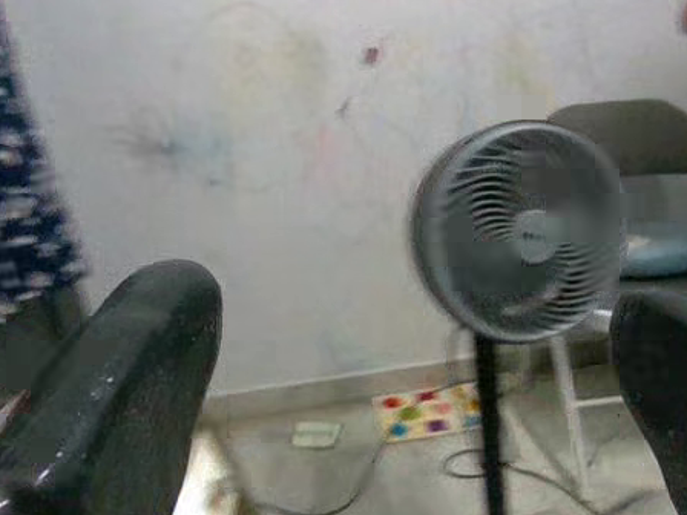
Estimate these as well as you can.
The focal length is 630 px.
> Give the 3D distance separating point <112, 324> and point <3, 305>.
41.2 inches
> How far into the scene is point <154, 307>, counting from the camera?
3.1 inches
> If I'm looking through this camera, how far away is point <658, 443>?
3.4 inches
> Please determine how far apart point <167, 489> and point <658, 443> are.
2.7 inches
